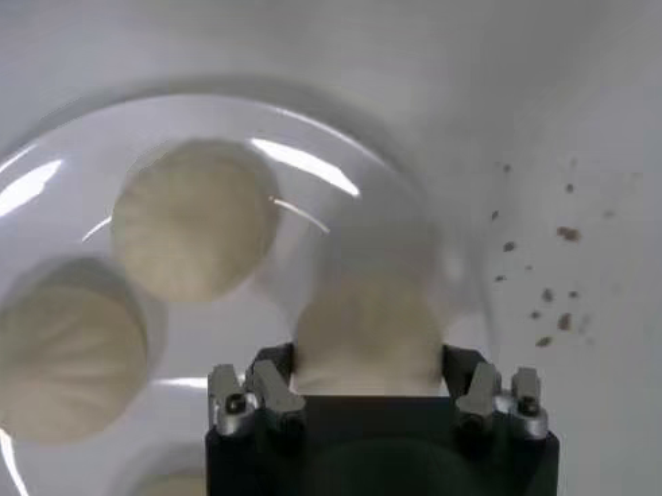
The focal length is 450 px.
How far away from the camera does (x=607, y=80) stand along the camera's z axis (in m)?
0.289

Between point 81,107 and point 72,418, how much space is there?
0.565 feet

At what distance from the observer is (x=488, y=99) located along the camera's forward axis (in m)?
0.282

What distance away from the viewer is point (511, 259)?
27.8 cm

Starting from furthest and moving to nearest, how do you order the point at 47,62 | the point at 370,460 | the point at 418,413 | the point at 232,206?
the point at 47,62
the point at 232,206
the point at 418,413
the point at 370,460

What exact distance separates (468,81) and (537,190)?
8.2 centimetres

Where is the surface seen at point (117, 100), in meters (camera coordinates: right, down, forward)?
(-0.125, -0.087, 0.266)

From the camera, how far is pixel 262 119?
24.9 cm

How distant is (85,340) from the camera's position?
0.222m

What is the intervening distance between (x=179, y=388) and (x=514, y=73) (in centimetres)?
28.3

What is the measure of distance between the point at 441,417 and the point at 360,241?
125 mm

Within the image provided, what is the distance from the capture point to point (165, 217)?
22.9 centimetres

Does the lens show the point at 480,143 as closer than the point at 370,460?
No

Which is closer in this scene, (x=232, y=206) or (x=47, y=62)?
(x=232, y=206)

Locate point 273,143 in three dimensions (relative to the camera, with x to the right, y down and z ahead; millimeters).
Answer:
(-32, -59, 253)

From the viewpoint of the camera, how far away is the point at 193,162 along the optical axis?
0.811 feet

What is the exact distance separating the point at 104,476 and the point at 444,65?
31.8cm

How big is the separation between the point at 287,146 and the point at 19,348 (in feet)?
0.548

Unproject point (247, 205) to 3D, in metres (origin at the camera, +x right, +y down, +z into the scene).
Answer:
(-0.046, -0.023, 0.248)

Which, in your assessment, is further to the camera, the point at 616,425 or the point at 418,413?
the point at 616,425

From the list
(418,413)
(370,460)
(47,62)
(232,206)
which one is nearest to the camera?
(370,460)

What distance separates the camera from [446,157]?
0.278 metres

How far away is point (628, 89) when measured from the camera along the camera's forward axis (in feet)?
0.952
